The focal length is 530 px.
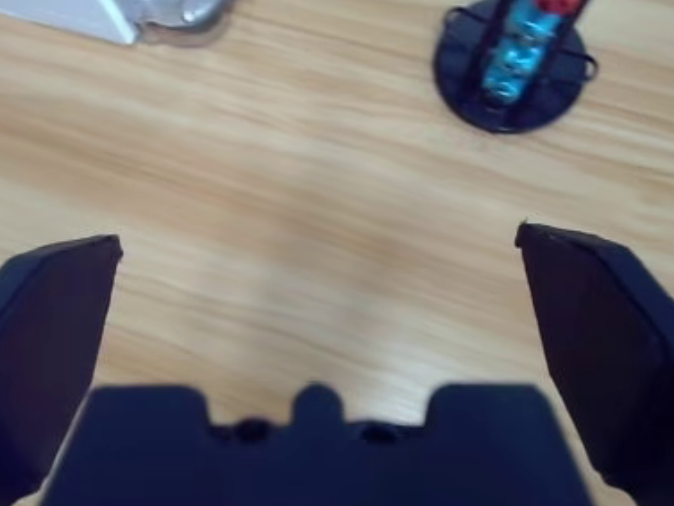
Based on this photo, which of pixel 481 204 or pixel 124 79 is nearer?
pixel 481 204

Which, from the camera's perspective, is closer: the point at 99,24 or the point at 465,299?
the point at 465,299

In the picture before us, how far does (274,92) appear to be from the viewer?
1.331ft

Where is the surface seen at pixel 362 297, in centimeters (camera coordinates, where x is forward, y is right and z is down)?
(36.9, 1.7, 3.1)

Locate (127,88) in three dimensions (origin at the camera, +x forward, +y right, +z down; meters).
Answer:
(0.409, -0.162, -0.127)

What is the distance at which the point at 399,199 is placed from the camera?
1.261 ft

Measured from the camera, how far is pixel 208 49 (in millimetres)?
415

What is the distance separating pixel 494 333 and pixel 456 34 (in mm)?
220

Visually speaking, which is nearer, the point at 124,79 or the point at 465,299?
the point at 465,299

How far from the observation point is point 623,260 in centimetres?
9.1

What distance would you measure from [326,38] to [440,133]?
0.117m

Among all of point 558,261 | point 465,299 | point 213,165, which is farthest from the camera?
point 213,165

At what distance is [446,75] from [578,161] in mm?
114

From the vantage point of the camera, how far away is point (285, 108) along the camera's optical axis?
0.402m

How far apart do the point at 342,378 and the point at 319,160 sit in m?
0.158

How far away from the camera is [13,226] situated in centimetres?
38.6

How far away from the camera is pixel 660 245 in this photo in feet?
1.221

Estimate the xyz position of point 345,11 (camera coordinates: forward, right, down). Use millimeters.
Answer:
(419, 7, -188)

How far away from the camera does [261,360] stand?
0.361 metres

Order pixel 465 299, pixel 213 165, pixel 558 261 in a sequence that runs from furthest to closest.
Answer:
pixel 213 165 → pixel 465 299 → pixel 558 261

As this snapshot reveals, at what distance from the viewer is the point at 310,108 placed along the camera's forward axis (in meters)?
0.402

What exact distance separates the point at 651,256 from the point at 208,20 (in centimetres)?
35.9

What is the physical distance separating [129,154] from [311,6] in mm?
183
